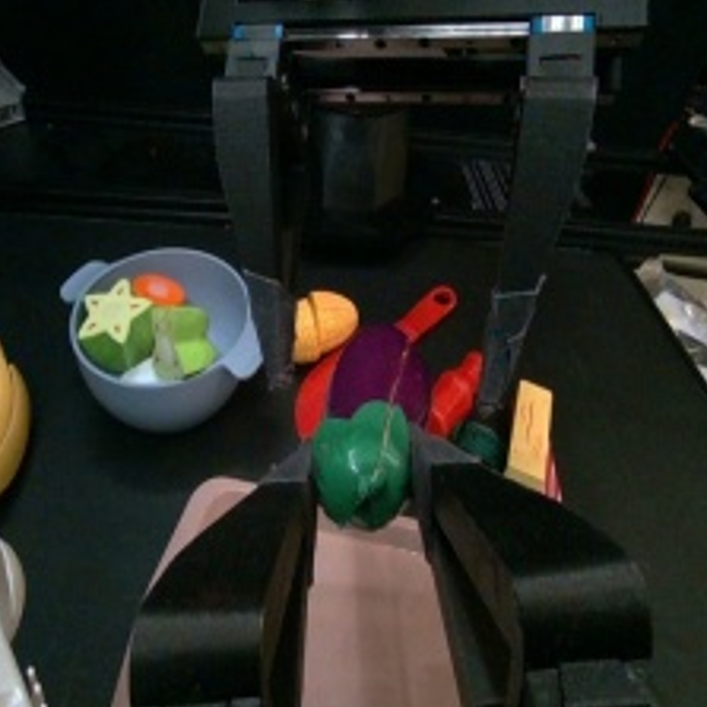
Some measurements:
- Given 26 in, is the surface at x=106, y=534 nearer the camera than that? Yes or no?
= yes
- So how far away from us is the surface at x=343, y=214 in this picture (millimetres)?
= 449
